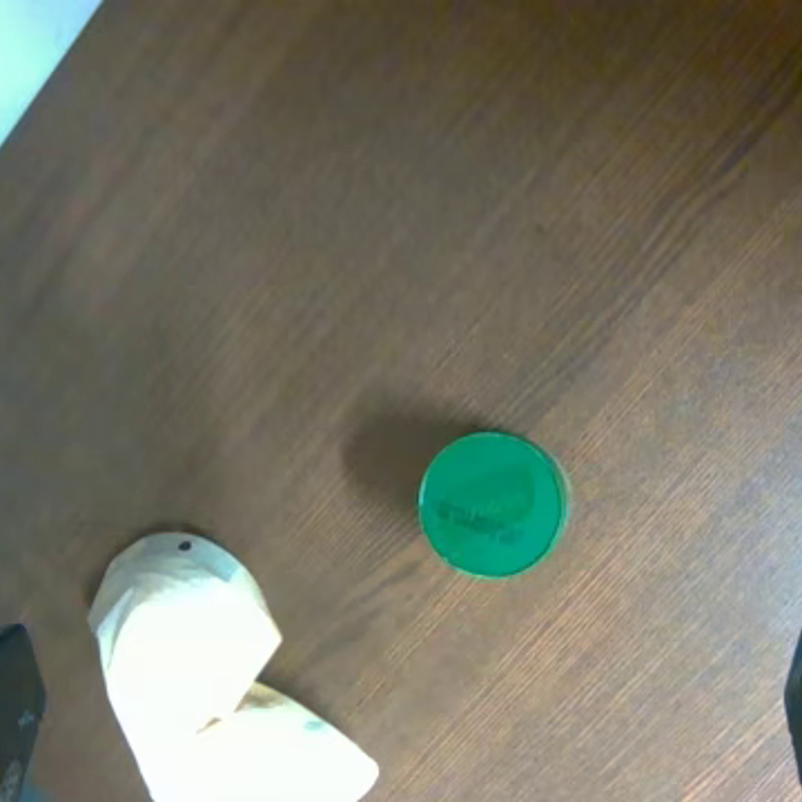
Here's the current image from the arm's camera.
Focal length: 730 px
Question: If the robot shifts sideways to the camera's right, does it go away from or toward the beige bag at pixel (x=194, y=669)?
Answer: away from

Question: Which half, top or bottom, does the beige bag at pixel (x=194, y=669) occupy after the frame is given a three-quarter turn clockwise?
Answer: bottom

